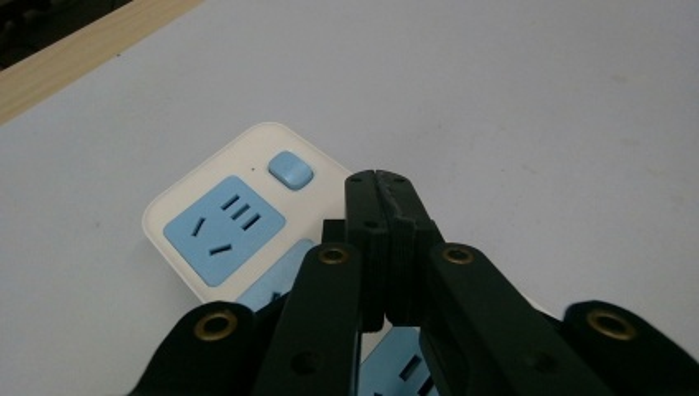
how wide would u say the small blue button at x=289, y=169 is
0.011 meters

